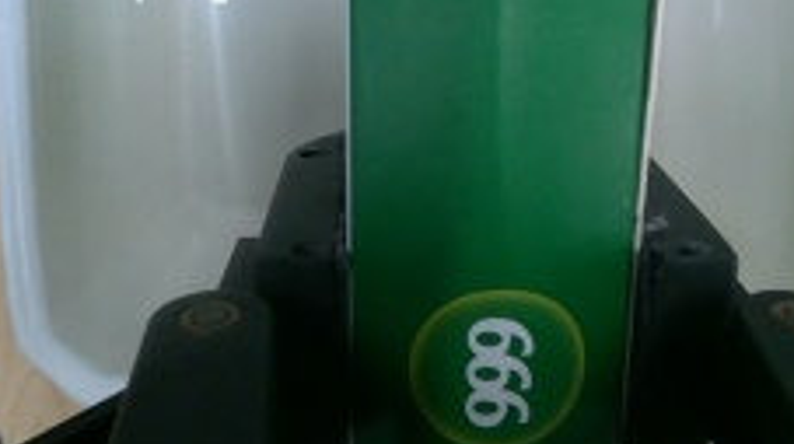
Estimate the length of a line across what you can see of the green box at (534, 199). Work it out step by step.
Actual size ≈ 2.8 cm
Opposite edges: (351, 199), (638, 199)
Size in pixels = 638 - 351 = 287 px
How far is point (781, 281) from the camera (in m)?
0.287
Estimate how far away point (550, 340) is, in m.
0.076
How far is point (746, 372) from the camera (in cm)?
7.2
